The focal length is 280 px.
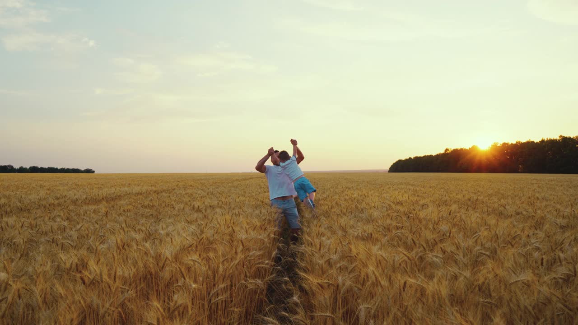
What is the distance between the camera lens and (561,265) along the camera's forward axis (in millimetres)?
2338

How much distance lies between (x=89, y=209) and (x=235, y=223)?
12.8 ft

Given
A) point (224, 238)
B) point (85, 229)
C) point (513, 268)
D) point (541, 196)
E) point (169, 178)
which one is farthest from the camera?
point (169, 178)

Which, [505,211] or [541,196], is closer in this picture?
[505,211]

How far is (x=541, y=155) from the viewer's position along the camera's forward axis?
61219 mm

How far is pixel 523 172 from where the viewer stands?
64.2m

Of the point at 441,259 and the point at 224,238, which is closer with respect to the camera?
the point at 441,259

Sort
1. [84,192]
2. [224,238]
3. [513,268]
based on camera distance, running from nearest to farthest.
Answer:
[513,268] < [224,238] < [84,192]

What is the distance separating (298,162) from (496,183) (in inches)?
638

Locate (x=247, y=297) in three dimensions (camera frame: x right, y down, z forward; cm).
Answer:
(-33, 107, 220)

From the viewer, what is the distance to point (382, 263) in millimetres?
2205

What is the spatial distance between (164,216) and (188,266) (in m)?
3.05

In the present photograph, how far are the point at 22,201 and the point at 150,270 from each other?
838 cm

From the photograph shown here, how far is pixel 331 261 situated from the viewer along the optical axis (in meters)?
2.30

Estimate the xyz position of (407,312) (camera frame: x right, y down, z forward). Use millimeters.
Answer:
(662, 832, 1546)

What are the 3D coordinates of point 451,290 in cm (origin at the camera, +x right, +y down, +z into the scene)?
(106, 84, 182)

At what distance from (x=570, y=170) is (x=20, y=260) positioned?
79.9 m

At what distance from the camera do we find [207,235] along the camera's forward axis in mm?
3002

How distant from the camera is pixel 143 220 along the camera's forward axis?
4469 millimetres

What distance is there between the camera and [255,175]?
44.3 meters

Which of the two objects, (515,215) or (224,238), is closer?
(224,238)

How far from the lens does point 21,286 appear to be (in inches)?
70.3

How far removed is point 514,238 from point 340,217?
89.7 inches
